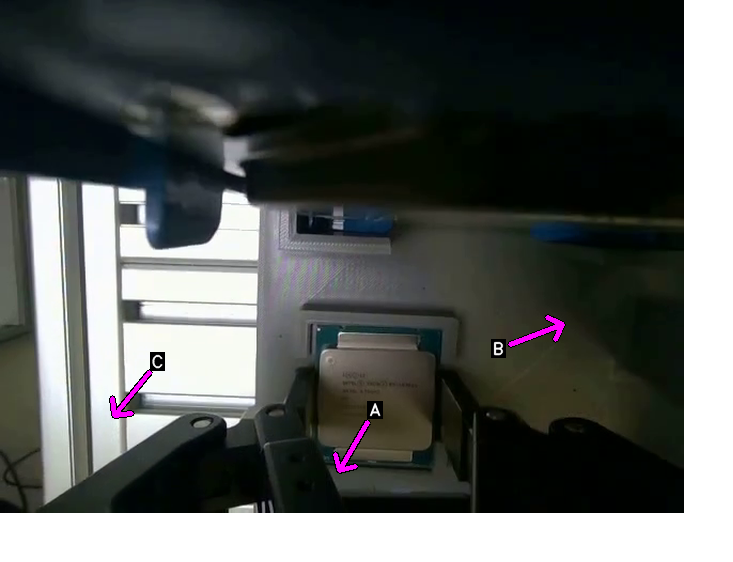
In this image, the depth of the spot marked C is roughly 7.0in.
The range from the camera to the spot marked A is 6.3in.
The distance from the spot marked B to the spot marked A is 4.0in.
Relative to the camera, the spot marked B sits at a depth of 6.3in.
